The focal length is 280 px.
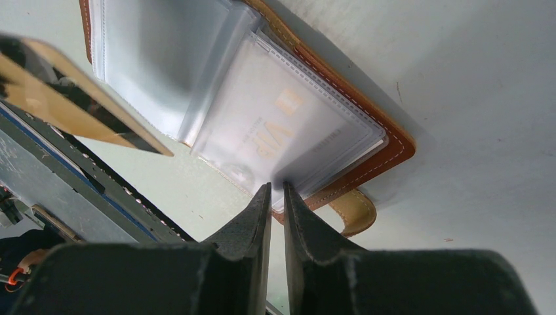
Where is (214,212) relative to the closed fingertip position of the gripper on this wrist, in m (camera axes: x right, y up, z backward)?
(-0.051, -0.027, -0.075)

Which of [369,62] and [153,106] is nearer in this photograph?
[369,62]

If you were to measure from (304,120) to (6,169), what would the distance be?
616 millimetres

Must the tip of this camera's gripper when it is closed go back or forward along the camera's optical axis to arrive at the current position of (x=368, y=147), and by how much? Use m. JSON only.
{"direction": "back", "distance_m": 0.042}

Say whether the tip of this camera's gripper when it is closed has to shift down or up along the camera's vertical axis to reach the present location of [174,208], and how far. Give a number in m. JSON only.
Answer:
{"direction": "down", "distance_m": 0.029}

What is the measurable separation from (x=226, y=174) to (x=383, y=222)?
3.52 inches

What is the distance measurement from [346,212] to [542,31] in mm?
101

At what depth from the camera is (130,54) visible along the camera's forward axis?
13.4cm

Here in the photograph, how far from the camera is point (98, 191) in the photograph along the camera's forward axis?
12.41 inches

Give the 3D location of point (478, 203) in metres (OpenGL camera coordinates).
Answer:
(0.078, -0.018, -0.110)

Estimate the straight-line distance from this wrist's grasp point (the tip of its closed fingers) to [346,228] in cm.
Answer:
4.3

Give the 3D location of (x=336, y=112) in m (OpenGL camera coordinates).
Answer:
(0.020, 0.016, -0.103)

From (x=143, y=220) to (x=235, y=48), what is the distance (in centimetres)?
27.4

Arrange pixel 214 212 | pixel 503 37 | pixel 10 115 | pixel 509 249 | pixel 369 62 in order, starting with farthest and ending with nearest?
pixel 10 115, pixel 214 212, pixel 509 249, pixel 369 62, pixel 503 37

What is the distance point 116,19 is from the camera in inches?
4.84

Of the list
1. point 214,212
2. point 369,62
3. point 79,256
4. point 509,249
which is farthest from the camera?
point 214,212

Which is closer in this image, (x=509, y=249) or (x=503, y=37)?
(x=503, y=37)

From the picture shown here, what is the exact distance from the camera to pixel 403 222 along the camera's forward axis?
5.31 inches

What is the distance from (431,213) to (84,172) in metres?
0.335

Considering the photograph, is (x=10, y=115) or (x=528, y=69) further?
(x=10, y=115)

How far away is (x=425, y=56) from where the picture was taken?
0.087 metres

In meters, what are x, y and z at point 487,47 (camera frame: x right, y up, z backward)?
(0.058, 0.031, -0.078)

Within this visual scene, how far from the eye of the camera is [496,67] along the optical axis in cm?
8.0

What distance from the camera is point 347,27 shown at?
0.092m

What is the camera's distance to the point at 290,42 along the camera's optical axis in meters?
0.098

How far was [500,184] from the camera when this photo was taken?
101 mm

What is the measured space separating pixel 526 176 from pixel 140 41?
0.523 feet
